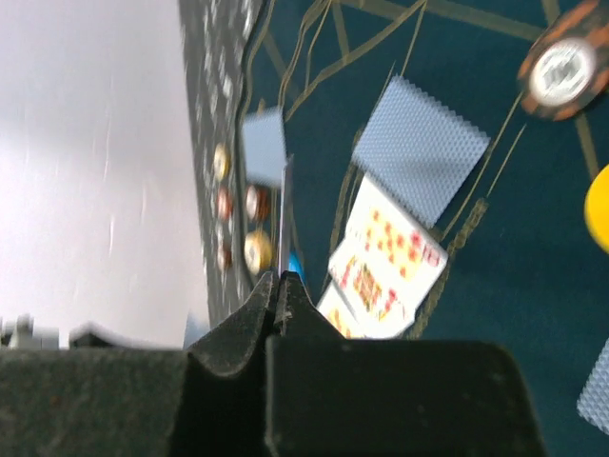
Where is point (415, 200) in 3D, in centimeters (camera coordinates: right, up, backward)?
(7.5, 1.9, -27.9)

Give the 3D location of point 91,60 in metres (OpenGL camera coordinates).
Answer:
(-0.335, 0.265, -0.645)

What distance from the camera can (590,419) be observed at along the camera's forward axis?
205 millimetres

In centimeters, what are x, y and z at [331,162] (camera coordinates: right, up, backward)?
(2.3, 5.7, -35.9)

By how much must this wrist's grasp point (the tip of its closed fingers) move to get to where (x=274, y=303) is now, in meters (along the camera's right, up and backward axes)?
(0.001, 0.000, 0.041)

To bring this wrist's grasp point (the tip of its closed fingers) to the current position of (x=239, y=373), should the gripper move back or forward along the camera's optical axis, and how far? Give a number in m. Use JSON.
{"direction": "back", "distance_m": 0.107}

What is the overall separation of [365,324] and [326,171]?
5.38 inches

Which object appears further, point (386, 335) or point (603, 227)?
point (386, 335)

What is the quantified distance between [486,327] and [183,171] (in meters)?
0.615

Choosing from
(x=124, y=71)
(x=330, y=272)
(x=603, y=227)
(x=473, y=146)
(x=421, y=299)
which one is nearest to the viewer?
(x=603, y=227)

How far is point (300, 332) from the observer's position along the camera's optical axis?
0.087m

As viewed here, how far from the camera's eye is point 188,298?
0.784 meters

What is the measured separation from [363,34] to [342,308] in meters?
0.230

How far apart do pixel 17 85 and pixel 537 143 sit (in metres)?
0.686

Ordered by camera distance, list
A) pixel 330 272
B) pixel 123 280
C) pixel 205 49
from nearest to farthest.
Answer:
pixel 330 272 < pixel 205 49 < pixel 123 280

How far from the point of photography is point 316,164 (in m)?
0.380

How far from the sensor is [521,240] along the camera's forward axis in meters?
0.225

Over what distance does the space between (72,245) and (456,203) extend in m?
0.627

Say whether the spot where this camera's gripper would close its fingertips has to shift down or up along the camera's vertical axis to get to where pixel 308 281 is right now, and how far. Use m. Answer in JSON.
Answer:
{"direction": "down", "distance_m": 0.036}

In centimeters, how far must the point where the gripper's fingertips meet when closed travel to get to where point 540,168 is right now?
15.4

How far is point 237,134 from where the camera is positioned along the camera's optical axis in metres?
0.520

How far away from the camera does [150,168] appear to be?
715mm

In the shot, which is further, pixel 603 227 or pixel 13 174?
pixel 13 174

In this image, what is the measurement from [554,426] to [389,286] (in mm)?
135

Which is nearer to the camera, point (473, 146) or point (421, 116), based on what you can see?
point (473, 146)

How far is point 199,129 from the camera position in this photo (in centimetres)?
66.5

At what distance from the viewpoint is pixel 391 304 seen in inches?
12.66
